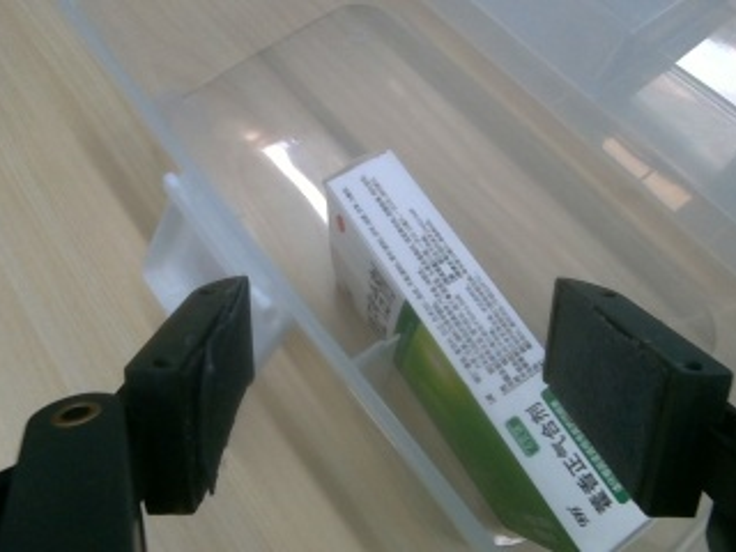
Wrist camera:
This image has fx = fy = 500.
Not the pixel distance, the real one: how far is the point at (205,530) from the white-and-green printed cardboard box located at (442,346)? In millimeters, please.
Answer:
146 mm
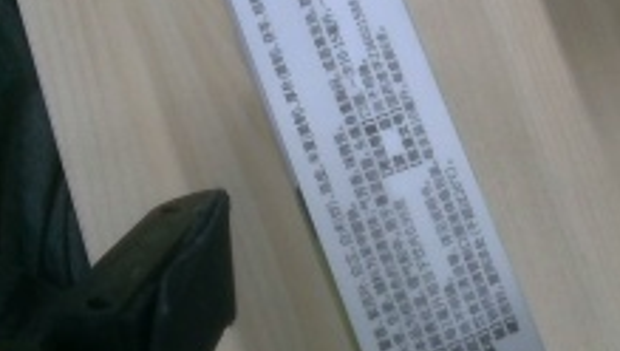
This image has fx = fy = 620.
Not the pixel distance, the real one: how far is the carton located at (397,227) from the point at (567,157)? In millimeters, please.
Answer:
118 mm
